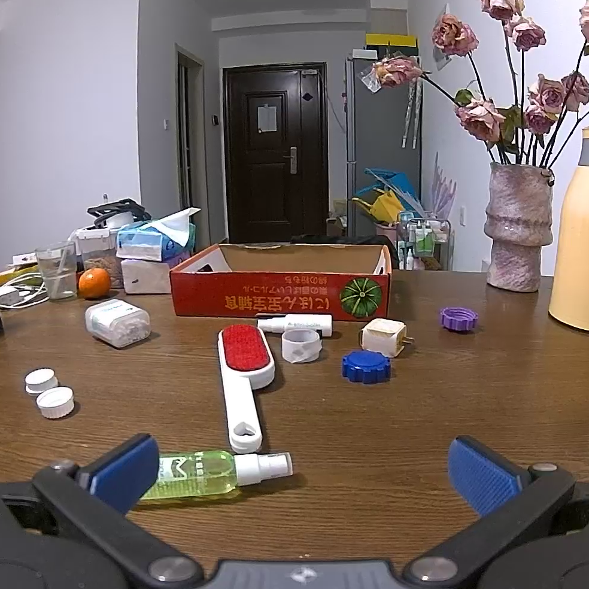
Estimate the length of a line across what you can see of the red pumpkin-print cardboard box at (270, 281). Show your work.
True size ≈ 32.0 cm
Edges: (170, 281), (389, 283)
Size in pixels = √((389 - 170)² + (283 - 281)²) = 219 px
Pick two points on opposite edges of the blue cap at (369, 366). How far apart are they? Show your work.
True size ≈ 5.1 cm
Edges: (342, 366), (390, 366)
Size in pixels = 390 - 342 = 48 px
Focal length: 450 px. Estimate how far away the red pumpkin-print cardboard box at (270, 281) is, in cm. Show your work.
Distance from the camera = focal length · true size / size in pixels = 450 · 32.0 / 219 = 65.8 cm
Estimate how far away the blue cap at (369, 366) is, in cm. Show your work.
Distance from the camera = focal length · true size / size in pixels = 450 · 5.1 / 48 = 47.8 cm
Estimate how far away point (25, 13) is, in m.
2.272
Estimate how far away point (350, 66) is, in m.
2.843
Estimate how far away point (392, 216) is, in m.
2.730
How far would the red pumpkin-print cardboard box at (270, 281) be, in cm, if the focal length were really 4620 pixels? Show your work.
Distance from the camera = focal length · true size / size in pixels = 4620 · 32.0 / 219 = 675.1 cm
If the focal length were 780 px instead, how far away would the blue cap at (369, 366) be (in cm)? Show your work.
Distance from the camera = focal length · true size / size in pixels = 780 · 5.1 / 48 = 82.9 cm
